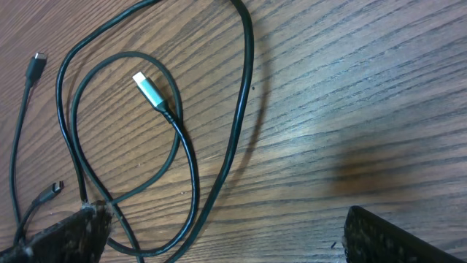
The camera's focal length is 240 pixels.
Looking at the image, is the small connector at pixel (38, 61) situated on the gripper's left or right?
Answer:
Left.
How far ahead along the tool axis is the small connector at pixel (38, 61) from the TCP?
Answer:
179 mm.
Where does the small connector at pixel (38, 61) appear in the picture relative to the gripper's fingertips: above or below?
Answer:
Above.
